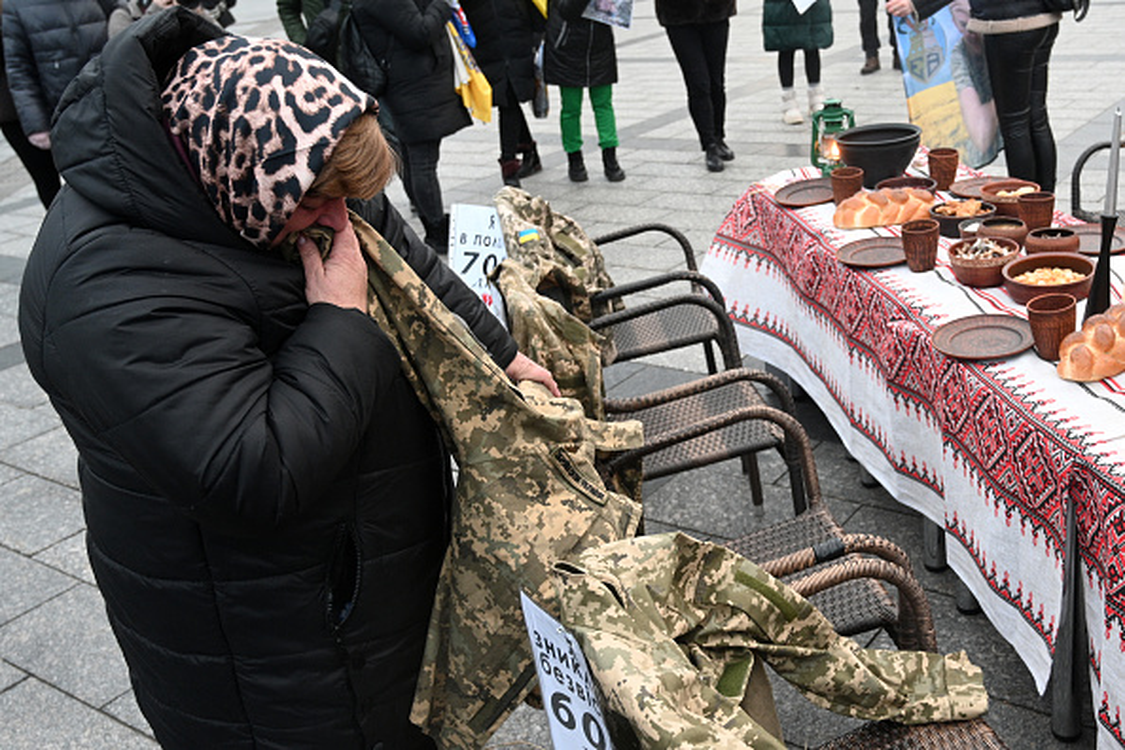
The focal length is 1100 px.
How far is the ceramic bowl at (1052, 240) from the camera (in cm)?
301.0
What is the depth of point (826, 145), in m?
4.30
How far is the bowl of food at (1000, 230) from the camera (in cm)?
316.8
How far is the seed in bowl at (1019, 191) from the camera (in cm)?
350.8
